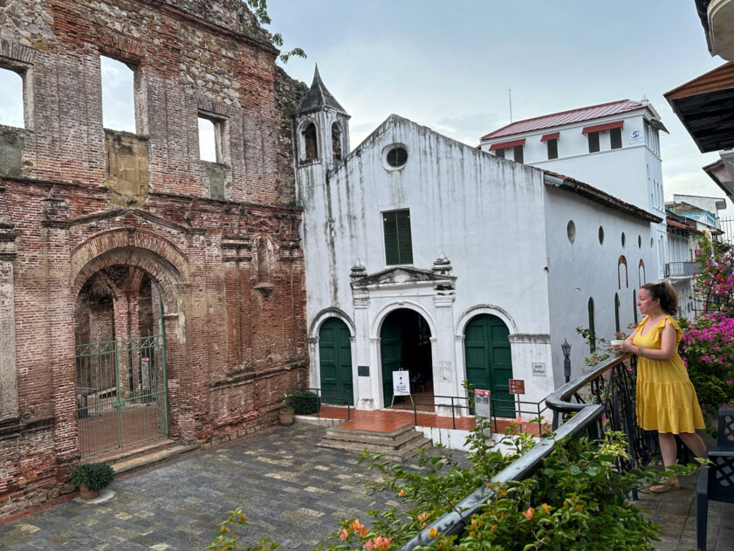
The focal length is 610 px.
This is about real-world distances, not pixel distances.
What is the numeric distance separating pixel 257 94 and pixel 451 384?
31.2 feet

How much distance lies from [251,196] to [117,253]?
13.8ft

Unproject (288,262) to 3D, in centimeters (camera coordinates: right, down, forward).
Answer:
(-228, -39, 1766)

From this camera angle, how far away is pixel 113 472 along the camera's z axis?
12125 millimetres

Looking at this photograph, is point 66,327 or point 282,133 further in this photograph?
point 282,133

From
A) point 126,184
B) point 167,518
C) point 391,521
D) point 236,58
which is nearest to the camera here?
point 391,521

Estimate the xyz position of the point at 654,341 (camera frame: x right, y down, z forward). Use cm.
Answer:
(206, 47, 436)

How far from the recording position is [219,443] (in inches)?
592

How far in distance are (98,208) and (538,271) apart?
1004cm

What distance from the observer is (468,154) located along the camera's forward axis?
15.5 meters

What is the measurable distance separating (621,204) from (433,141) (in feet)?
25.2

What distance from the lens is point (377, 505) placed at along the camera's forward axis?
10.6m

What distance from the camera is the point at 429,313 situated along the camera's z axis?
53.0ft

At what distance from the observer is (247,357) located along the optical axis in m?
16.0

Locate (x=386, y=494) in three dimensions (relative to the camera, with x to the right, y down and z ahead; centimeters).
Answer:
(35, 393, 1102)

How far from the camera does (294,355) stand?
17568 mm

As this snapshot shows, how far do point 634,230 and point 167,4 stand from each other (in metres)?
18.1

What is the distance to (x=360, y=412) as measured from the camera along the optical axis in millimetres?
16613

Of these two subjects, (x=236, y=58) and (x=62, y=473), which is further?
(x=236, y=58)

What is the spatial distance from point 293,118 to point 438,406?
923 centimetres

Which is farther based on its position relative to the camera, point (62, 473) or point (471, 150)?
point (471, 150)

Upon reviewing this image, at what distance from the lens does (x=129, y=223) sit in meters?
13.3

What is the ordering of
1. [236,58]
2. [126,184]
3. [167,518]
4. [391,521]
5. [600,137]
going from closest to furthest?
[391,521] → [167,518] → [126,184] → [236,58] → [600,137]
